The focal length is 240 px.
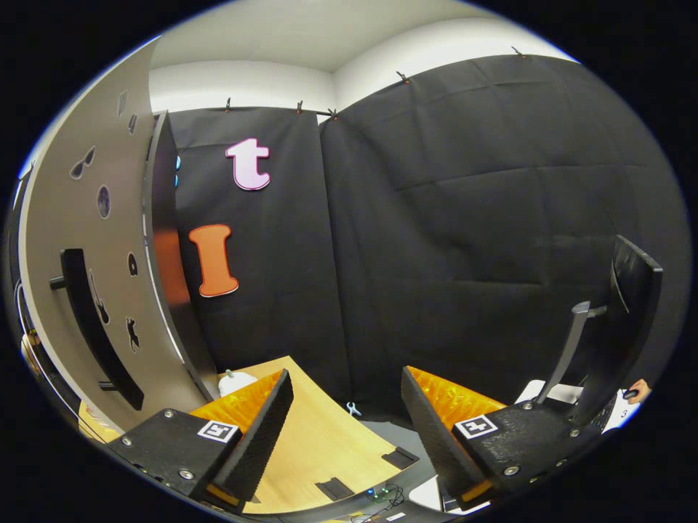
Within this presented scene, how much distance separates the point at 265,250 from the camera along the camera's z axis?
1.048 meters

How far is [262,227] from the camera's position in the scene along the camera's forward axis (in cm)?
104.0

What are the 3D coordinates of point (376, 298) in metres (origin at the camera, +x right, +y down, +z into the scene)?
(0.125, 0.190, 1.039)

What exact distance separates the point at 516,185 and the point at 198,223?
1.188 metres

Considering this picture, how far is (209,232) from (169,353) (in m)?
0.684

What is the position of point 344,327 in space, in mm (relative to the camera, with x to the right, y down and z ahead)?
(-26, 437, 1292)

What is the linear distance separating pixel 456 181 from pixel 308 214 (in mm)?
767

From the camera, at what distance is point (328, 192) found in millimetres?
1259

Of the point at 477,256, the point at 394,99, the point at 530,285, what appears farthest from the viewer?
the point at 394,99

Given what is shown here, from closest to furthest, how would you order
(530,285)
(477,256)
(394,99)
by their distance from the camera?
(530,285)
(477,256)
(394,99)

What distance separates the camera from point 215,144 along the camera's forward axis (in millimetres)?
853

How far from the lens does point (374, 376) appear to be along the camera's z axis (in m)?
1.130

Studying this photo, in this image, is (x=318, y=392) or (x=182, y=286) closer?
(x=182, y=286)

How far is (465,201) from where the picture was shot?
655 millimetres

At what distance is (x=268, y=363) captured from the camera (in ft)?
3.247

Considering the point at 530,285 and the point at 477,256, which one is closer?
the point at 530,285

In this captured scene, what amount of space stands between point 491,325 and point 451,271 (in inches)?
9.65

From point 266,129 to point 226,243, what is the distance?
0.738m

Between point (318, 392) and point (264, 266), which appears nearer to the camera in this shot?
point (318, 392)

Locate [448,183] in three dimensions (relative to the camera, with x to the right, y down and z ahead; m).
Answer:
(0.340, -0.301, 0.695)

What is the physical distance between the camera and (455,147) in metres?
0.643

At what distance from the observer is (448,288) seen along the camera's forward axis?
73.7 cm

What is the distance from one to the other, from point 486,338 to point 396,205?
0.661 metres
